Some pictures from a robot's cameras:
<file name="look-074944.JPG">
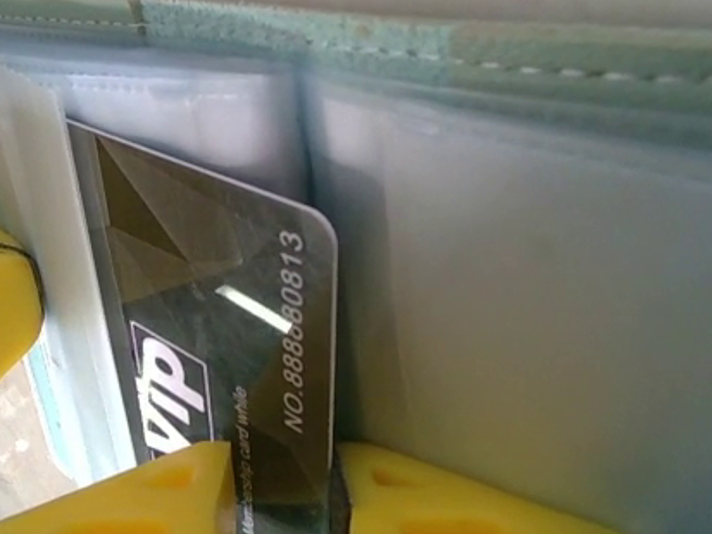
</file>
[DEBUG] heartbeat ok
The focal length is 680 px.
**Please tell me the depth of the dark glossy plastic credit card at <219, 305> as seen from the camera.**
About 3.1 inches

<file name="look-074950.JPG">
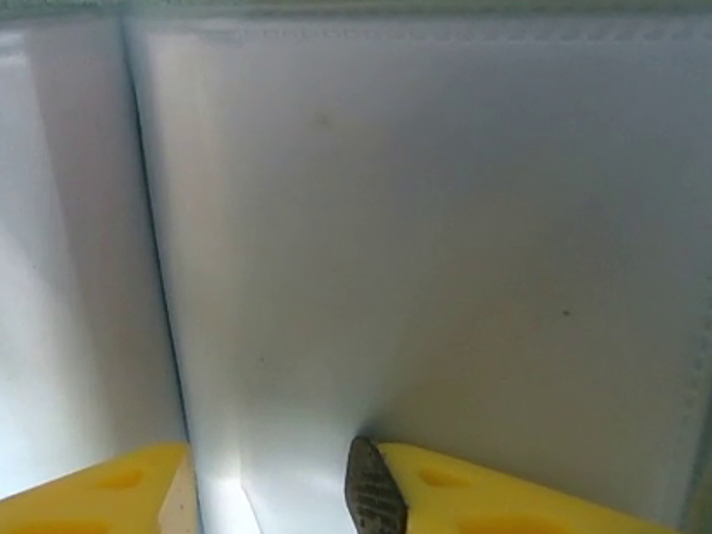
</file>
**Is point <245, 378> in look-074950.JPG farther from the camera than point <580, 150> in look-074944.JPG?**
Yes

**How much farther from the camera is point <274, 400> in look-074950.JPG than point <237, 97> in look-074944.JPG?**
0.8 inches

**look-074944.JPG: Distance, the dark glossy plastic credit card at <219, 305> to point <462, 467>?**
About 1.4 inches

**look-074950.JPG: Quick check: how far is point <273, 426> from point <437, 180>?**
About 1.6 inches

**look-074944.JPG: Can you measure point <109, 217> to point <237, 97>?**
About 1.1 inches

